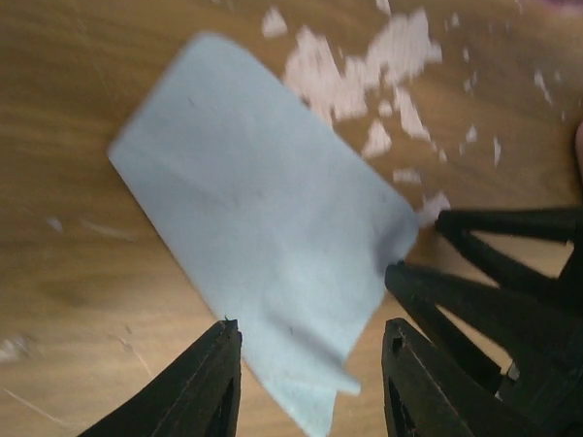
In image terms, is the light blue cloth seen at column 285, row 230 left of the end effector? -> Yes
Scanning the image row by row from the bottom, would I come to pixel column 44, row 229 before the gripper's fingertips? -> No
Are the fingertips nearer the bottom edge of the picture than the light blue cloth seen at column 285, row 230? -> Yes
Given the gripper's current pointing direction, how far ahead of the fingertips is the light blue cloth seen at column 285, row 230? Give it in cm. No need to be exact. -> About 7 cm
